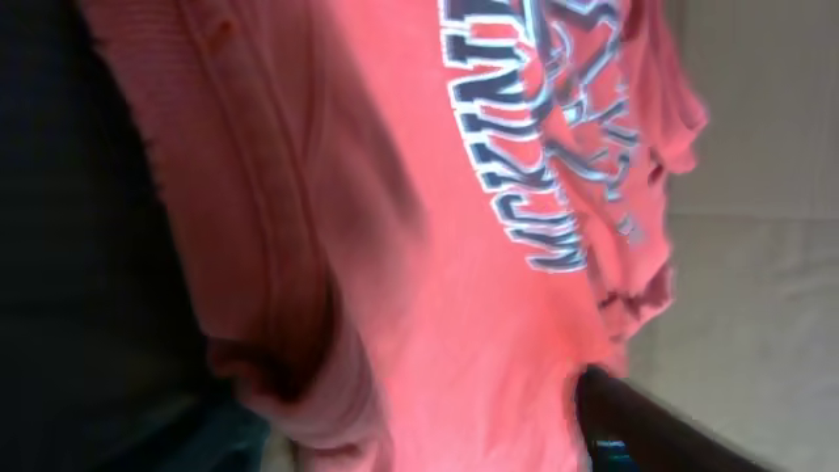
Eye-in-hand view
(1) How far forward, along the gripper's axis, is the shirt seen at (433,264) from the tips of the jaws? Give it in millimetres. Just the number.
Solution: 57
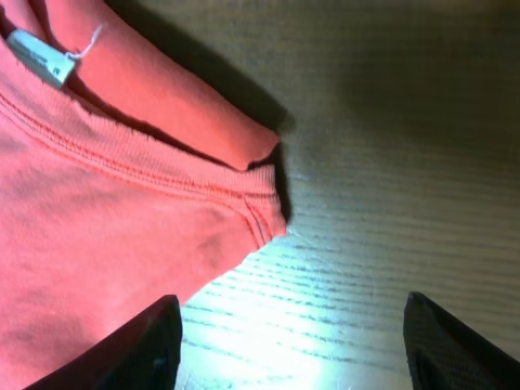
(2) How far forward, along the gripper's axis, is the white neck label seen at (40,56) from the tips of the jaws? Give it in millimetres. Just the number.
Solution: 90
